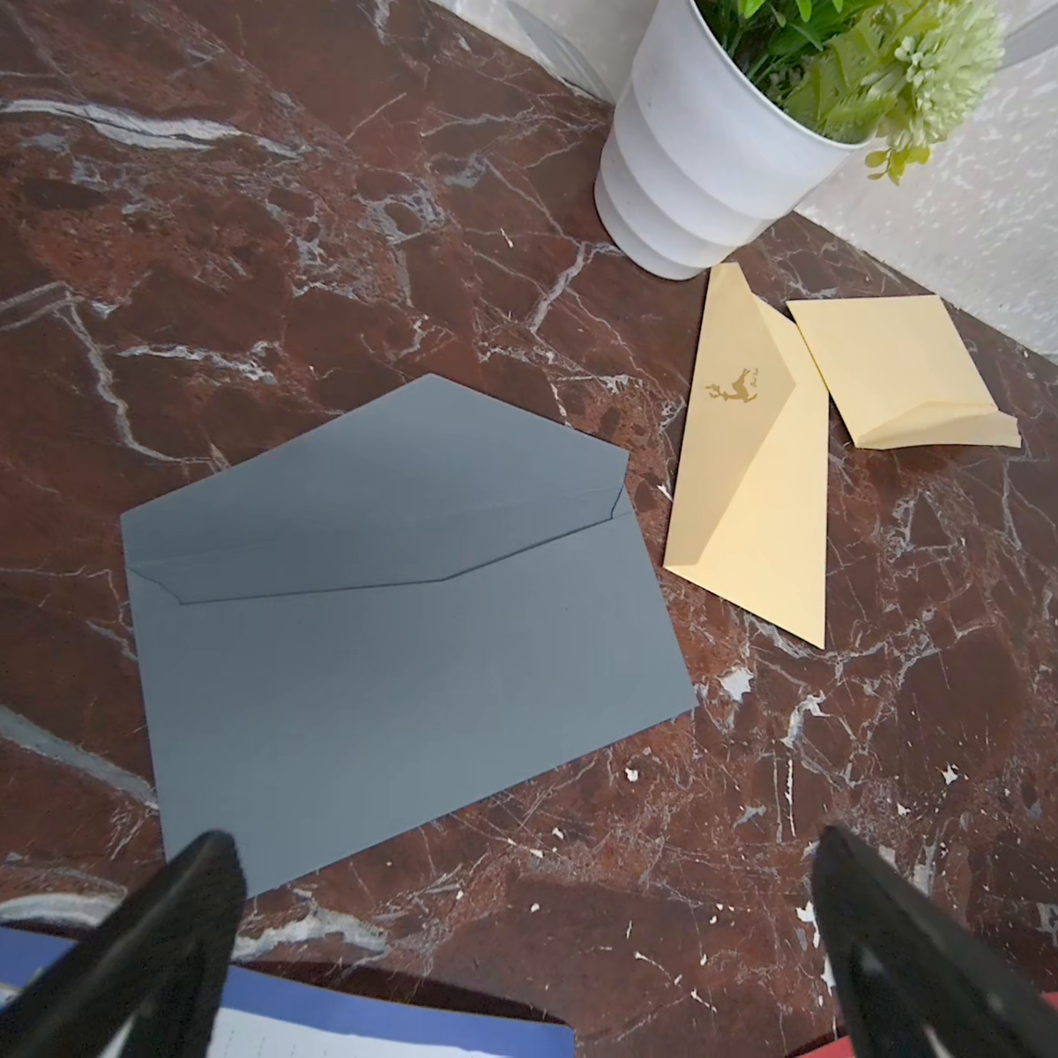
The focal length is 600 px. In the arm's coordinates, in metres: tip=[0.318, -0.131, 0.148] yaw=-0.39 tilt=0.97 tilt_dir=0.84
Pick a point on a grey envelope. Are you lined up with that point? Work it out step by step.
Grey envelope: pixel (398, 607)
Spot straight below the gripper: (356, 834)
Gap right in the picture ≈ 0.007 m
Gap up in the picture ≈ 0.077 m
Picture right, in the arm's axes = (cos(yaw), sin(yaw)) = (cos(-0.39), sin(-0.39)) = (0.925, -0.380)
Picture up, in the arm's axes = (-sin(yaw), cos(yaw)) = (0.380, 0.925)
Move = gap right × picture right + gap up × picture up = 0.007 × (0.925, -0.380) + 0.077 × (0.380, 0.925) = (0.036, 0.069) m
Goal = tip + move = (0.318, -0.131) + (0.036, 0.069) = (0.354, -0.062) m
Length of the move = √(0.036² + 0.069²) = 0.078 m
Lined up (within 0.02 m)? 0.078 ≥ 0.02, so no
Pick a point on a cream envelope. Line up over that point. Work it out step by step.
Cream envelope: pixel (745, 541)
Spot straight below the gripper: (356, 834)
Gap right in the picture ≈ 0.197 m
Gap up in the picture ≈ 0.136 m
Picture right, in the arm's axes = (cos(yaw), sin(yaw)) = (cos(-0.39), sin(-0.39)) = (0.925, -0.380)
Picture up, in the arm's axes = (-sin(yaw), cos(yaw)) = (0.380, 0.925)
Move = gap right × picture right + gap up × picture up = 0.197 × (0.925, -0.380) + 0.136 × (0.380, 0.925) = (0.234, 0.051) m
Goal = tip + move = (0.318, -0.131) + (0.234, 0.051) = (0.552, -0.080) m
Length of the move = √(0.234² + 0.051²) = 0.239 m
Already lined up (within 0.02 m)? 0.239 ≥ 0.02, so no
